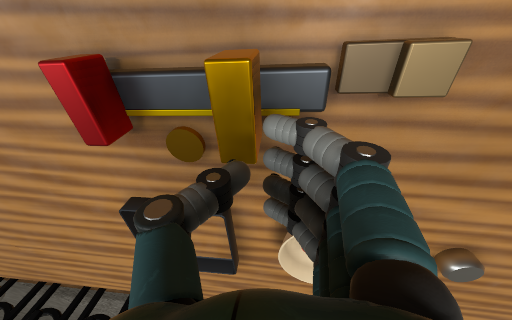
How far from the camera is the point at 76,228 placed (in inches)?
18.58

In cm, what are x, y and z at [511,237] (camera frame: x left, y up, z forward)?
(-43.1, -13.1, 33.7)

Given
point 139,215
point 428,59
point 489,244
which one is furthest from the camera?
point 489,244

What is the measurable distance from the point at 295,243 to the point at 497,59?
36.2 centimetres

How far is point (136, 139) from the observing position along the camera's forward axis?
0.307 meters

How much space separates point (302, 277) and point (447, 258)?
262mm

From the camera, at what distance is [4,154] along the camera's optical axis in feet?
1.172

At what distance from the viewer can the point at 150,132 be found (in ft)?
0.974

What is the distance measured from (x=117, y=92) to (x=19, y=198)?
1.393 feet

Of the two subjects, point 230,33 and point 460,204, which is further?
point 460,204

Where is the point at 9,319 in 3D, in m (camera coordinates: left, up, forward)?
(2.066, -1.337, 1.675)

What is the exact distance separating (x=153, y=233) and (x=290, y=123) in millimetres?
84

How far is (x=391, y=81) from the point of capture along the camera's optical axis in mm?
204

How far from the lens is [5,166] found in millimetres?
375

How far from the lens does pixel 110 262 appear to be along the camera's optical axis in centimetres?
55.3

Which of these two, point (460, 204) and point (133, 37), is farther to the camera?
point (460, 204)

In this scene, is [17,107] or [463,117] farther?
[17,107]

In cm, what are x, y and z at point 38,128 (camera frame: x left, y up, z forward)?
(34.4, 5.0, 31.6)

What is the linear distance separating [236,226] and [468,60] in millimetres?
400

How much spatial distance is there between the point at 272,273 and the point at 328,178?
473mm

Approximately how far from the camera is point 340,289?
6.1 cm

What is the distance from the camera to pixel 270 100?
0.227 m

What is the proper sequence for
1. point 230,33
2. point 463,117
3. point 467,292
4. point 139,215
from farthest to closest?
point 467,292 > point 463,117 > point 230,33 > point 139,215
